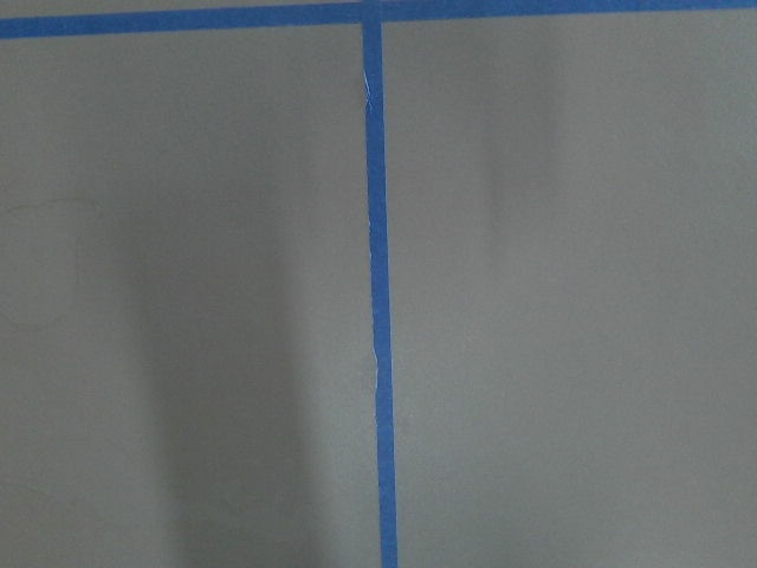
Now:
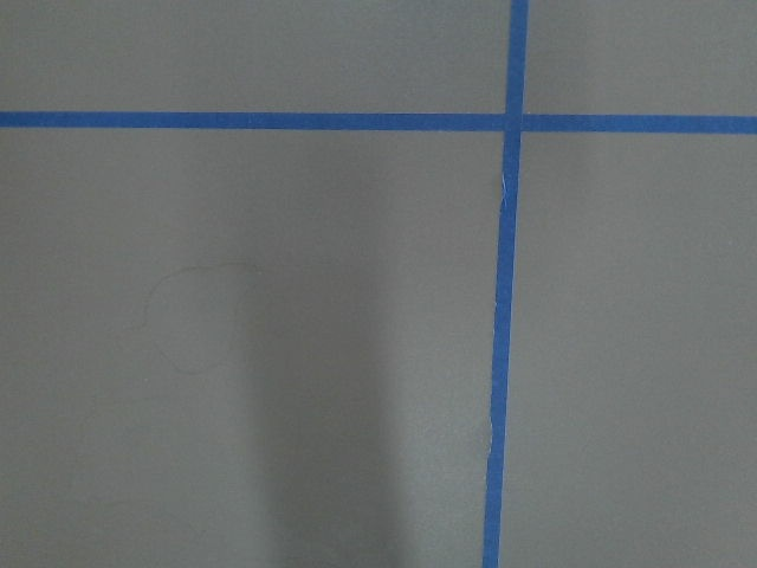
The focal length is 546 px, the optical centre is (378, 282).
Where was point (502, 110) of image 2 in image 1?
[356, 1]
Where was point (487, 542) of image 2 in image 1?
[383, 481]
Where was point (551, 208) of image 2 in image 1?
[422, 110]
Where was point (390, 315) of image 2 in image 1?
[254, 244]
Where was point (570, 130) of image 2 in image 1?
[436, 18]
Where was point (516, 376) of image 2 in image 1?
[398, 302]
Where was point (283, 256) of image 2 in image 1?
[123, 185]
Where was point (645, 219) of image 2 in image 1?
[523, 116]
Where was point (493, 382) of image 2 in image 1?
[375, 310]
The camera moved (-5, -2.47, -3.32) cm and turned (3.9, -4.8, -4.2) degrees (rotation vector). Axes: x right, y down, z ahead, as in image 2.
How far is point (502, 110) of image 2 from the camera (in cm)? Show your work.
In image 1: (356, 1)
Lens distortion: small
With the camera's turn undone = (356, 1) rotated by (-3.9, 4.8, 4.2) degrees = (420, 47)
Disparity in x = 420 - 502 = -82 px
Pixels from centre = 420 - 378 = 42 px
Depth = (focal length · move right - pixels from centre · move ahead) / disparity = (546 · (-5) - 42 · (-3.32)) / (-82) = (-2730 - (-139.44)) / (-82) = -2590.56 / (-82) = 31.6 cm
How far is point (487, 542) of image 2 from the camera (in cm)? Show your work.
In image 1: (383, 481)
Lens distortion: small
With the camera's turn undone = (383, 481) rotated by (-3.9, 4.8, 4.2) degrees = (413, 526)
Disparity in x = 413 - 487 = -74 px
Pixels from centre = 413 - 378 = 35 px
Depth = (focal length · move right - pixels from centre · move ahead) / disparity = (546 · (-5) - 35 · (-3.32)) / (-74) = (-2730 - (-116.2)) / (-74) = -2613.8 / (-74) = 35.3 cm
